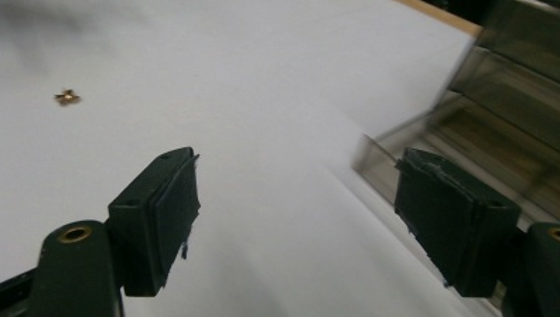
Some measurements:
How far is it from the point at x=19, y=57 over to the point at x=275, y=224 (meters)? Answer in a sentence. The real-world distance between the point at x=19, y=57 and the point at x=275, y=224 is approximately 0.258 m.
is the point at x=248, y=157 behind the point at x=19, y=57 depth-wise No.
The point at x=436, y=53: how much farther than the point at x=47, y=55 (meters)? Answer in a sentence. The distance from the camera to the point at x=436, y=53 exceeds that to the point at x=47, y=55 by 0.086 m.
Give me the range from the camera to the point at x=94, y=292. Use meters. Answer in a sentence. In this image, the depth of the point at x=94, y=292 is roughly 0.048 m.
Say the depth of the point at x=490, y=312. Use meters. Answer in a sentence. From the lens, the point at x=490, y=312 is about 0.151 m away.
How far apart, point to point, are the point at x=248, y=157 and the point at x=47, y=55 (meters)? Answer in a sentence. The point at x=47, y=55 lies at a distance from the point at x=248, y=157 of about 0.204 m.
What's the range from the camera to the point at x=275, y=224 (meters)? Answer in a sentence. In this image, the depth of the point at x=275, y=224 is roughly 0.169 m.
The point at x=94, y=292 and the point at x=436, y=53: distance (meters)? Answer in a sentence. Taking depth into account, the point at x=94, y=292 and the point at x=436, y=53 are 0.376 m apart.
